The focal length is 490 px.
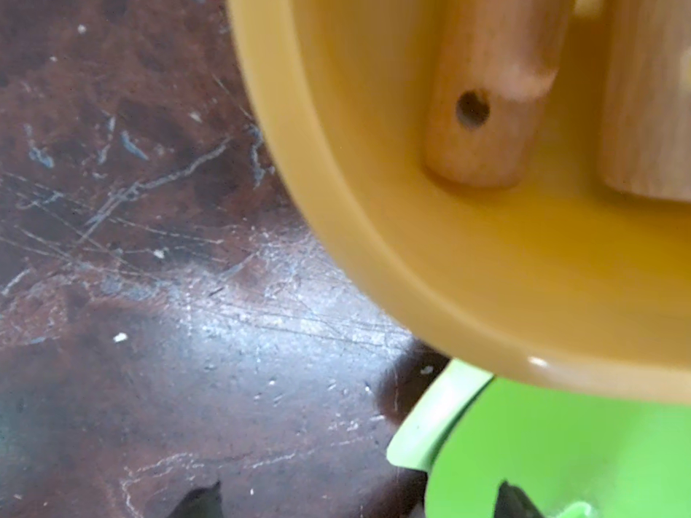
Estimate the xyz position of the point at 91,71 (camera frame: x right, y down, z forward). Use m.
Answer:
(-0.055, -0.039, 0.106)

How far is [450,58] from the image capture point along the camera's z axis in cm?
8.7

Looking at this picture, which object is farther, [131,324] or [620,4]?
[131,324]

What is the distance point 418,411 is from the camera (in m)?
0.137

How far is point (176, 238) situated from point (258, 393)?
1.91 inches

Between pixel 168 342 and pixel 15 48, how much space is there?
0.073m

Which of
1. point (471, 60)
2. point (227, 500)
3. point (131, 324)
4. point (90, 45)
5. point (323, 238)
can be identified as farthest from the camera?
point (227, 500)

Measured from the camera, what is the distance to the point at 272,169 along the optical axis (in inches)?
4.63

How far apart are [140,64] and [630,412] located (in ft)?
0.476

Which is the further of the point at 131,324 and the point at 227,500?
the point at 227,500

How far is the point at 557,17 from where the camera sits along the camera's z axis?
0.262 feet

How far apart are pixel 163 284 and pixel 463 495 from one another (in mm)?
97

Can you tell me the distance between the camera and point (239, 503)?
6.23 inches

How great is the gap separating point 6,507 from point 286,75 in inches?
6.53

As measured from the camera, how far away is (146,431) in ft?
0.475

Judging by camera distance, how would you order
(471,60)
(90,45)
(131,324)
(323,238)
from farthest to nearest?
(131,324) → (90,45) → (471,60) → (323,238)

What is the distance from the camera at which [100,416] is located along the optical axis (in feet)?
0.465

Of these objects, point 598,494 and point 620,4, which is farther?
point 598,494

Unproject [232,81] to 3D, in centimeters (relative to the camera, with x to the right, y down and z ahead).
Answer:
(-2.5, -3.8, 10.9)

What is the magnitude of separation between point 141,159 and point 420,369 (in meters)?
0.092

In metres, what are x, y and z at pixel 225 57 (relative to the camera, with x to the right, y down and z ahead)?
(-0.026, -0.042, 0.107)

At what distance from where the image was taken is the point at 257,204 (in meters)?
0.121

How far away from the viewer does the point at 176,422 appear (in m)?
0.144
